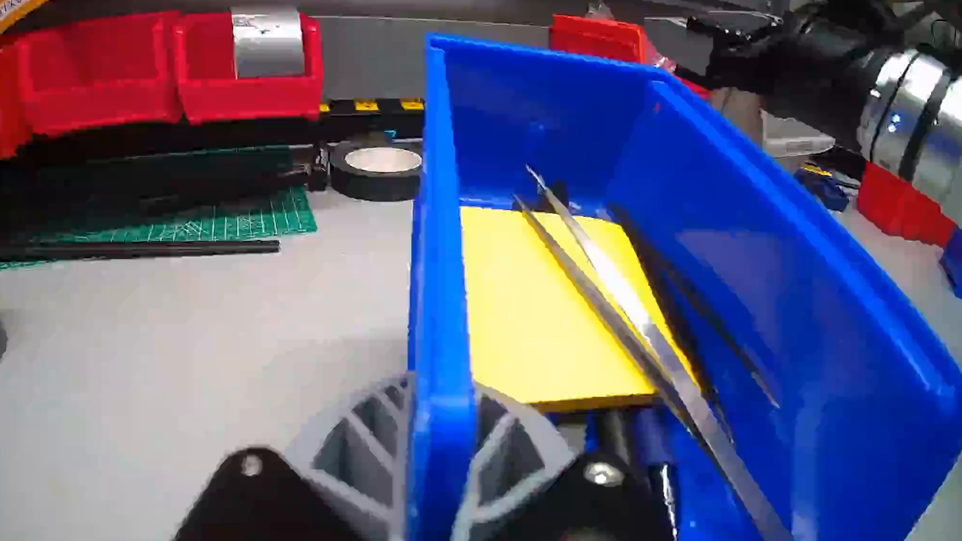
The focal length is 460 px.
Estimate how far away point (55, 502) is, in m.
0.161
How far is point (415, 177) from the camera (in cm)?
44.3
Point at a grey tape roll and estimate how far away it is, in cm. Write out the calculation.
Pixel: (266, 35)
Endpoints: (233, 43), (302, 40)
Size in pixels = √((302 - 233)² + (43 - 40)²) = 69 px
Physical size ≈ 4.9 cm
Depth = focal length · physical size / size in pixels = 460 · 4.9 / 69 = 32.7 cm
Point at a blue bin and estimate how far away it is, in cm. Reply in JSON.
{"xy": [491, 94], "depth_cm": 20.2}
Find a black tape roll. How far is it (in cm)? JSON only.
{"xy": [373, 170], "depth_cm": 46.5}
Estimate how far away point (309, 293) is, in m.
0.304
